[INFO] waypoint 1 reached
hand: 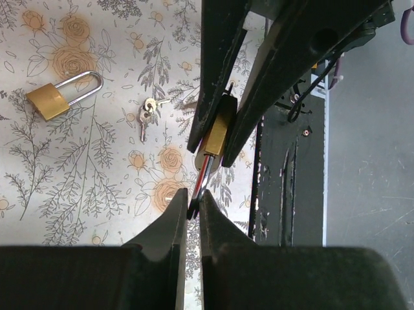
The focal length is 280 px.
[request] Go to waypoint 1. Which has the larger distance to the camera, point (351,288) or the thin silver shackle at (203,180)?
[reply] The thin silver shackle at (203,180).
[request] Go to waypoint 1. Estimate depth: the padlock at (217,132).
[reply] Approximately 126 millimeters.
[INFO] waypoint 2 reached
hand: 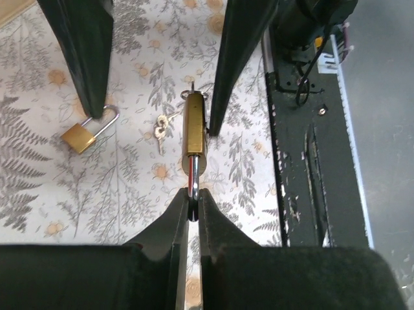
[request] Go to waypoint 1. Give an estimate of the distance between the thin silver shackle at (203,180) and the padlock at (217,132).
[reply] Approximately 23 millimeters.
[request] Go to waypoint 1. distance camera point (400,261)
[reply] Approximately 477 millimeters.
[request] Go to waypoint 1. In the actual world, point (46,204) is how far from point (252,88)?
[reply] Approximately 231 millimeters.
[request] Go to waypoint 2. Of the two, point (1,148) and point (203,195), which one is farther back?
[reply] Point (1,148).
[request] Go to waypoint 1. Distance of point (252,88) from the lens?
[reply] Approximately 110 millimeters.
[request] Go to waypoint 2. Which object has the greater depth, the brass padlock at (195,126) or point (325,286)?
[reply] The brass padlock at (195,126).
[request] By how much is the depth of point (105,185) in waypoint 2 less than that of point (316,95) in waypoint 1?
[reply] 122 millimeters.
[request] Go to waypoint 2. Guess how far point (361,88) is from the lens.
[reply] Approximately 448 millimeters.
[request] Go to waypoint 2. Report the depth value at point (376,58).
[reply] Approximately 475 millimeters.
